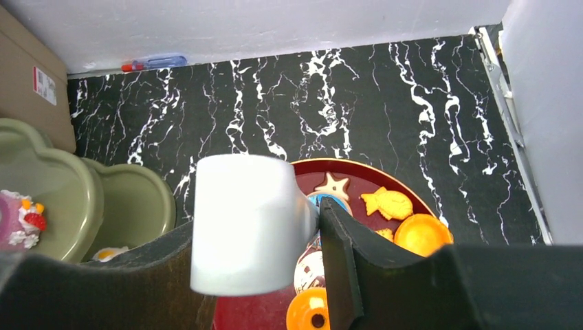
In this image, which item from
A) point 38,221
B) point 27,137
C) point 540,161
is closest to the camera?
point 38,221

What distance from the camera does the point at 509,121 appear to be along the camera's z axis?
41.6 centimetres

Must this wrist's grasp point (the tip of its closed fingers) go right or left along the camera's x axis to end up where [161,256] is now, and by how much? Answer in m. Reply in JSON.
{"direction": "left", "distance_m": 0.025}

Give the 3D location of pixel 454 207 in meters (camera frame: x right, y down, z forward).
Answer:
(0.205, 0.050, 0.374)

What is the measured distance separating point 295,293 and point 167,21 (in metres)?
0.440

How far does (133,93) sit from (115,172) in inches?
5.86

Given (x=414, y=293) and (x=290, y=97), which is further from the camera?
(x=290, y=97)

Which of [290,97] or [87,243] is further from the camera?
[290,97]

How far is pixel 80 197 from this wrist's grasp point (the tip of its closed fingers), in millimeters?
244

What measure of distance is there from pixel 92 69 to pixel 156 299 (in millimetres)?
616

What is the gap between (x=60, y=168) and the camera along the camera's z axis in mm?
303

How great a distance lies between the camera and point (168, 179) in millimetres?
435

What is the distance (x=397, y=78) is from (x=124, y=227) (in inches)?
17.75

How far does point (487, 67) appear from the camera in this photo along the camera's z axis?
0.443 meters

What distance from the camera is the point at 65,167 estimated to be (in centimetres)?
30.0

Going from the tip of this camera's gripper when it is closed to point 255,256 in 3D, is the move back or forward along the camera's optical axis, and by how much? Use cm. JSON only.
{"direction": "back", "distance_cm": 7.0}

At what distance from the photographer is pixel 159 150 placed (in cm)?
45.4

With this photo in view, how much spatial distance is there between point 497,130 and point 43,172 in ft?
1.805

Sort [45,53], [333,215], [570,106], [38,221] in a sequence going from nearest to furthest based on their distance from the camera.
[333,215] < [38,221] < [570,106] < [45,53]

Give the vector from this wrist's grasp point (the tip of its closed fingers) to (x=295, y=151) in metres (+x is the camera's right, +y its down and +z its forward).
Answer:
(0.013, -0.041, 0.279)

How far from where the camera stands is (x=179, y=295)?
7.2 cm

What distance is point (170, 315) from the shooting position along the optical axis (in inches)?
2.61

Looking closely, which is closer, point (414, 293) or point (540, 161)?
point (414, 293)

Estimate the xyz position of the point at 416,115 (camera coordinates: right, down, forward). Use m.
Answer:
(0.179, -0.075, 0.427)

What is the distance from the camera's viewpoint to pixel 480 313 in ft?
0.099

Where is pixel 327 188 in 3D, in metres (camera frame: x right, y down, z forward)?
(0.046, 0.027, 0.387)

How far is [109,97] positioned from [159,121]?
0.114m
